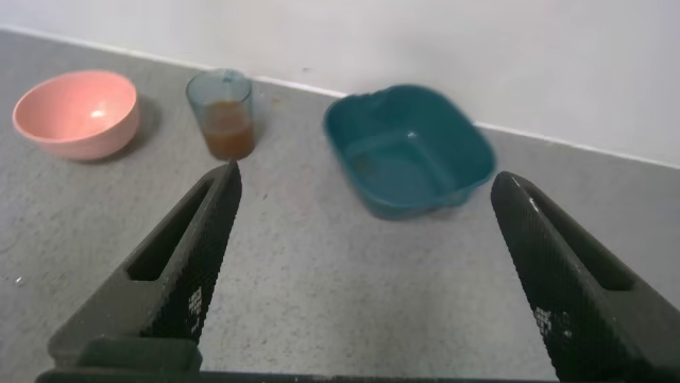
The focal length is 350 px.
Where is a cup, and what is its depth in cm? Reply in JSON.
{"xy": [221, 112], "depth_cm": 43.9}
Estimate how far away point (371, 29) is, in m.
0.537
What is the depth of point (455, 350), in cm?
38.4
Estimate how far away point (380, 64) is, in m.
0.576
